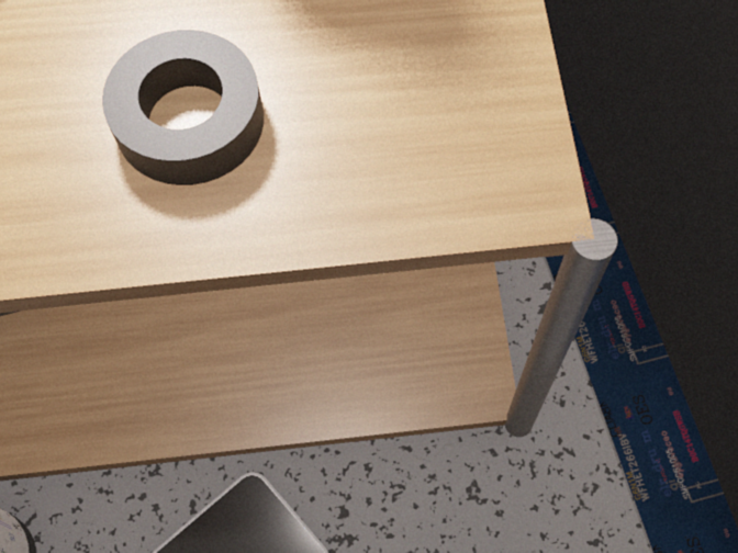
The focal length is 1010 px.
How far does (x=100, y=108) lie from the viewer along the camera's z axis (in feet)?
1.318

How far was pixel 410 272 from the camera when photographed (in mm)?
636

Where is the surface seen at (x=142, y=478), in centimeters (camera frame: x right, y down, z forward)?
(-13.4, 12.0, 59.9)

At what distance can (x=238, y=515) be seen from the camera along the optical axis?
1.905ft

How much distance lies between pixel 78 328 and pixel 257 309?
0.111 meters

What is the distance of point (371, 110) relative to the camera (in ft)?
1.307

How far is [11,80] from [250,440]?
0.267 m

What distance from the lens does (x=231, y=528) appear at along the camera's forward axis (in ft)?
1.896

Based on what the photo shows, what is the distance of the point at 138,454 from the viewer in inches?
23.36

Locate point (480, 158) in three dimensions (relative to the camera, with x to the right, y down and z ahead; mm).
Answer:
(43, -46, 388)

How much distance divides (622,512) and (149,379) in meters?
0.292

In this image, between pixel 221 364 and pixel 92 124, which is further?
pixel 221 364

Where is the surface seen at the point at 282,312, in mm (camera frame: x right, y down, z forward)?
(-54, 22, 627)

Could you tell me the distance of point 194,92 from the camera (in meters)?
0.404

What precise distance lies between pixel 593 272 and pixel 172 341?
320mm

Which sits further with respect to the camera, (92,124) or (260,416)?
(260,416)

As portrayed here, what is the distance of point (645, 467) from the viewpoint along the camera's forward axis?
140.4 centimetres

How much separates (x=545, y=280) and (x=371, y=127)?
28.0cm

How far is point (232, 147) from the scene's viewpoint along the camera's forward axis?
1.234ft

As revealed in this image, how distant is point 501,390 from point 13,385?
0.964 feet
